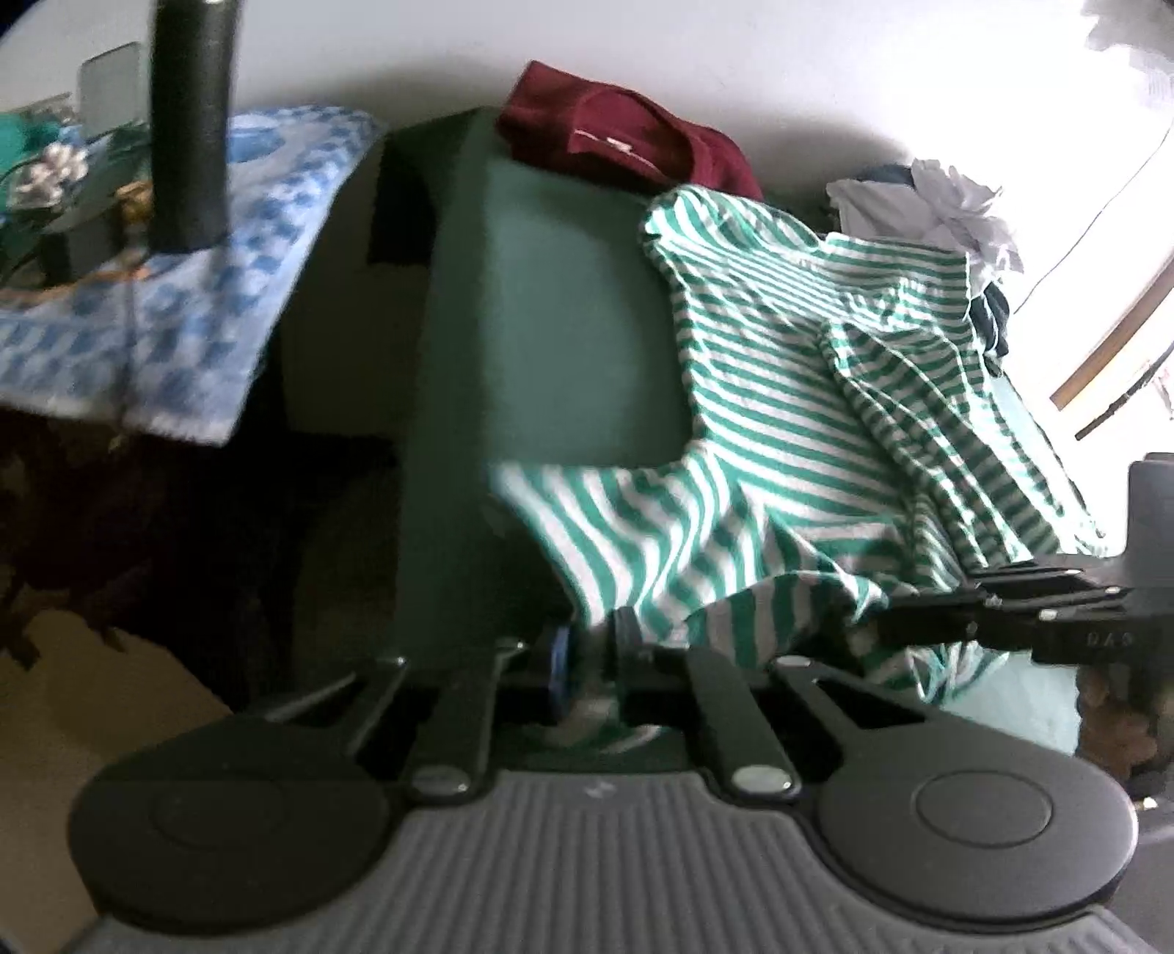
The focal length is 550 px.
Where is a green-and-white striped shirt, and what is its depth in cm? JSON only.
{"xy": [770, 411], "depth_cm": 33.0}
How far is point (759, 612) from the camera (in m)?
0.190
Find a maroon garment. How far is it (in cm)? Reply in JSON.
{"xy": [631, 132], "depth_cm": 45.8}
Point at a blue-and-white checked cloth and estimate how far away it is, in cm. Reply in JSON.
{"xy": [205, 308], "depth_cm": 23.7}
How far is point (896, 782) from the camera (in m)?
0.056
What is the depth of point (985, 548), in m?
0.298
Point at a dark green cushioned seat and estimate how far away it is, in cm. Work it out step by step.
Pixel: (558, 293)
Opposite edges: (417, 385), (681, 384)
Span in pixels = √((681 - 417)² + (385 - 384)²) = 264 px
Physical span ≈ 14.9 cm
Distance = focal length × physical span / span in pixels = 550 × 14.9 / 264 = 31.0 cm
